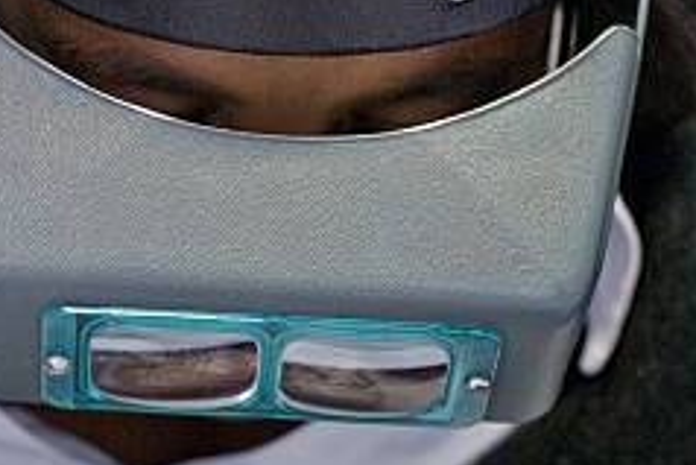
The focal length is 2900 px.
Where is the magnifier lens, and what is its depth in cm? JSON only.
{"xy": [174, 364], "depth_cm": 76.1}
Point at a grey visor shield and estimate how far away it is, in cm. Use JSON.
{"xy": [279, 209], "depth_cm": 71.4}
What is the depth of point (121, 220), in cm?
71.6
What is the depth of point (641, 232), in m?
0.924
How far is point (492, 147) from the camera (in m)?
0.719
